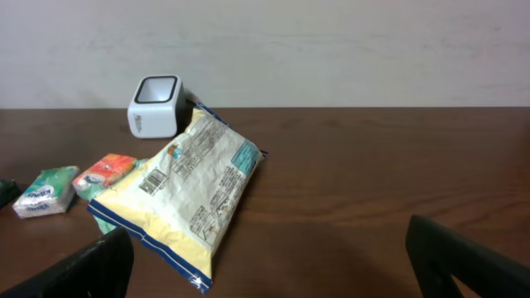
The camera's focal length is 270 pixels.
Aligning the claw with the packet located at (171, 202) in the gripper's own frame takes 87mm to the left and 83mm down.
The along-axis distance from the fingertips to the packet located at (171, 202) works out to 139mm.
